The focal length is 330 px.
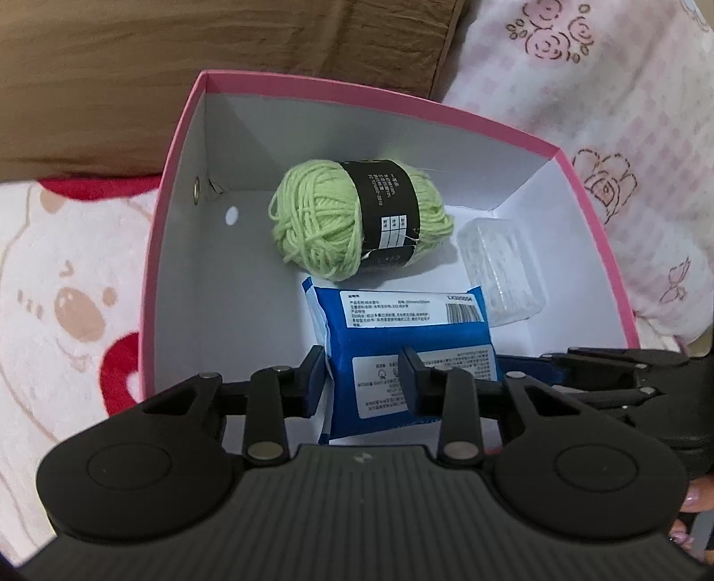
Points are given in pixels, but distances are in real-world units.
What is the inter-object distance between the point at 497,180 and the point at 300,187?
184 mm

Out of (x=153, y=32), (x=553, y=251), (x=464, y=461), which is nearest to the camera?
(x=464, y=461)

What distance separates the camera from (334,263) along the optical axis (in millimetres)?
187

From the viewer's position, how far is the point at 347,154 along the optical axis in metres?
0.220

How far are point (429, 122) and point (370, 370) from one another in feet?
0.522

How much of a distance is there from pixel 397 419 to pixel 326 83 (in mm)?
179

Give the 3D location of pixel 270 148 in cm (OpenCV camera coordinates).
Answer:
(-6.0, -8.5, 20.3)

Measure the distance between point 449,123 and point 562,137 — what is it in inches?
5.16

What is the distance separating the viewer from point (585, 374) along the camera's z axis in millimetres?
161

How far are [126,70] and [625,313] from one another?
1.279 ft

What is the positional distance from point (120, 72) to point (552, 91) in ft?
1.071

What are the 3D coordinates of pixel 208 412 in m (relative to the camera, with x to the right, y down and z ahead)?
(-0.038, 0.034, 0.073)

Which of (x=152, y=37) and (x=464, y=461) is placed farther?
(x=152, y=37)

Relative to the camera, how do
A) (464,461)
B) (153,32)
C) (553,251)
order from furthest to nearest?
(553,251), (153,32), (464,461)

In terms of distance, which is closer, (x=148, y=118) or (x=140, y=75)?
(x=140, y=75)

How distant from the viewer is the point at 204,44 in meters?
0.157

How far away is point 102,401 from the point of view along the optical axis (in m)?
0.151

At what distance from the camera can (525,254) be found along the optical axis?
27.6 cm

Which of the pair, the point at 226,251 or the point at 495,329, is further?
the point at 495,329

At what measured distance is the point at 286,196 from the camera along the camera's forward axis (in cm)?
18.2

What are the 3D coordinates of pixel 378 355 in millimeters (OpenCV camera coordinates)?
(8, 36, 150)

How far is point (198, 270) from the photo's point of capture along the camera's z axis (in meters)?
0.198

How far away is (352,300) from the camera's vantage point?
0.154 m
